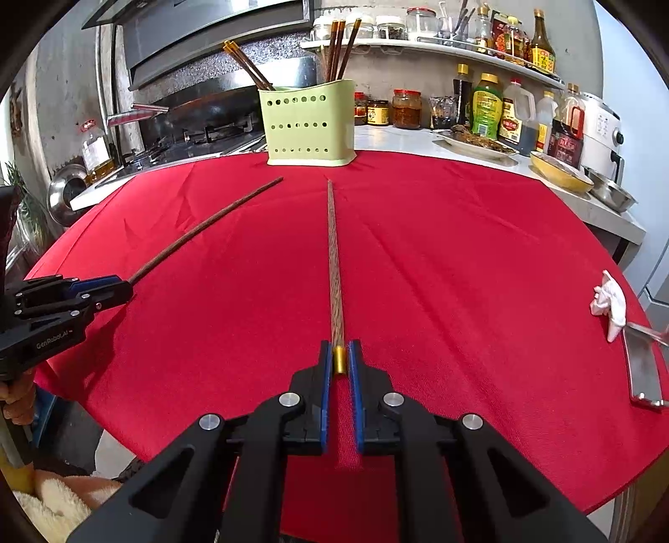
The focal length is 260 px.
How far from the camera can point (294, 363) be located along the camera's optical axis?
0.438 ft

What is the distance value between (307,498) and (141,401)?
11.1 cm

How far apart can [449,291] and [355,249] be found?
8.1 cm

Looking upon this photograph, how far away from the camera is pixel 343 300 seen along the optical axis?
165mm

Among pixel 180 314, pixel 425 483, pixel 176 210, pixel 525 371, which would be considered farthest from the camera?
pixel 176 210

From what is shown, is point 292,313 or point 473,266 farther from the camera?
point 473,266

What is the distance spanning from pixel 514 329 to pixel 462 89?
80.5 cm

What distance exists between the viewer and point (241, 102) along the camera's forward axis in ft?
1.762

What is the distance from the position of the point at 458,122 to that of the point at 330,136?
1.829 feet

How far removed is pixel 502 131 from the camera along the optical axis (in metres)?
0.590

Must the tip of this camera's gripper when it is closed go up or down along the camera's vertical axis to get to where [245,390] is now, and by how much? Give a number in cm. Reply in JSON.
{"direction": "down", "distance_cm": 1.9}

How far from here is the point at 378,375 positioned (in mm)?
93

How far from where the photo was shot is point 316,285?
6.91 inches

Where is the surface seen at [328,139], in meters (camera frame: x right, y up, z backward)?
(-0.014, 0.214, -0.335)

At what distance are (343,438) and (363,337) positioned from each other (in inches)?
2.31

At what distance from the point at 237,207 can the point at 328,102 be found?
0.195 metres

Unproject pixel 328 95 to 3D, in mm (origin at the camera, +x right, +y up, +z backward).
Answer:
(-13, 262, -285)

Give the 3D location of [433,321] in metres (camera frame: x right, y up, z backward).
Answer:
(0.059, -0.022, -0.150)

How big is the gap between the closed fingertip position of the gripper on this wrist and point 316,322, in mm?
31

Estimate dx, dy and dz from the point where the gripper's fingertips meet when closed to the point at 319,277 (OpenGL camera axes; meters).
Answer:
(-0.014, 0.042, -0.053)

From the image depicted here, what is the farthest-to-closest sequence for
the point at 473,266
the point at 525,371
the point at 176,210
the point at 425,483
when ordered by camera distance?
the point at 176,210 > the point at 473,266 > the point at 525,371 > the point at 425,483

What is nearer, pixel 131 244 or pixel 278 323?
pixel 278 323

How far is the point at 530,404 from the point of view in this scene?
10.2 cm

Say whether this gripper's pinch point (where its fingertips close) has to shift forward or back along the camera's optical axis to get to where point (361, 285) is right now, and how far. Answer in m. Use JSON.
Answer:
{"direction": "forward", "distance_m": 0.046}

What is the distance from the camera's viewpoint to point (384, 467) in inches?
3.61

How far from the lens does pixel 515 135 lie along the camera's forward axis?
551 millimetres

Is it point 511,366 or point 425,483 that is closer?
point 425,483
